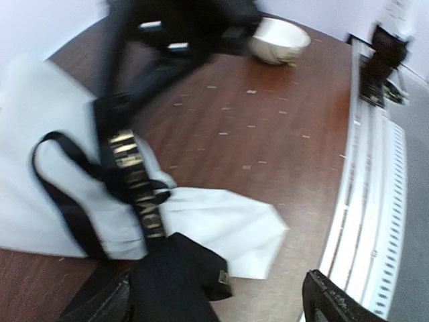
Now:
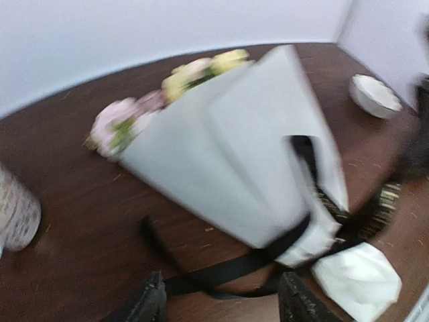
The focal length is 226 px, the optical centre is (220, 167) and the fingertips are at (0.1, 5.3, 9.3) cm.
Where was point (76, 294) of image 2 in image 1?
out of view
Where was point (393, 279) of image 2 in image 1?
[262, 210]
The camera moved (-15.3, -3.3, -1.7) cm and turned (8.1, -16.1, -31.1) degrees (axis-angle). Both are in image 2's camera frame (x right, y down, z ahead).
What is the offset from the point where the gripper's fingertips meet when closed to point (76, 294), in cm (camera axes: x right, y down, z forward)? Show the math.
In image 1: out of view, so can't triangulate
Depth ≈ 20.9 cm
Right of the camera ≈ -17.8 cm
Down from the camera ≈ 15.6 cm
From the fingertips = (right, down, depth) − fingertips = (-17.8, 15.6, 20.9) − (0.1, 5.3, 9.3) = (-17.9, 10.3, 11.6) cm
Between the fingers? no
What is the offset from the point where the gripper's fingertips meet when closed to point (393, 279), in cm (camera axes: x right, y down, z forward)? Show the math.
In image 1: (262, 210)
Lens distortion: too large to triangulate
Depth ≈ 19.9 cm
Right of the camera ≈ 21.6 cm
Down from the camera ≈ 13.9 cm
From the fingertips = (right, down, depth) − fingertips = (21.6, 13.9, 19.9) − (0.1, 5.3, 9.3) = (21.5, 8.6, 10.6) cm
Between the fingers? no
